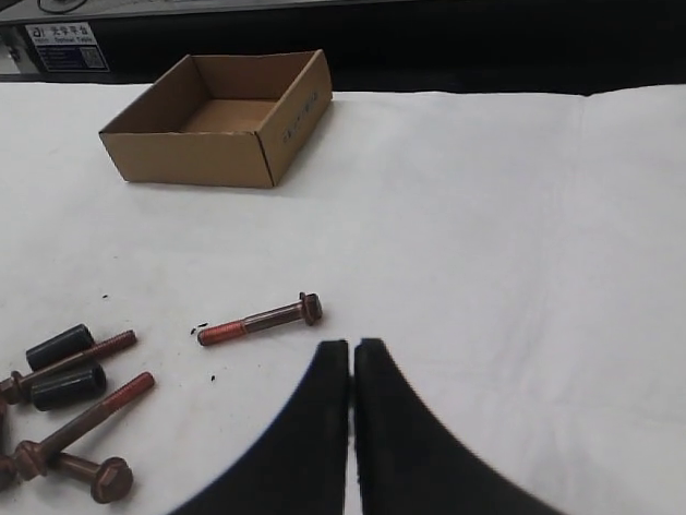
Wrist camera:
> What's the depth of the point at (663,56) in this frame (cm)?
about 49.0 cm
> What's the distance between the point at (466,204) and the point at (390,86) (cm)?
about 22.6 cm
> The point at (390,86): how much farther than the point at (650,154) (cm)?
about 16.5 cm
> How much distance separates the camera from the point at (352,84) (cm)?
about 56.9 cm
> Work out whether the point at (466,204) or the point at (243,373) is the more distant one.
the point at (466,204)
> Roughly how far is the point at (650,154) from the point at (585,467) in the actual scene (cm)?
about 25.3 cm
> Please report the distance between the lens and the point at (585,467). In cm, please.
about 23.5 cm
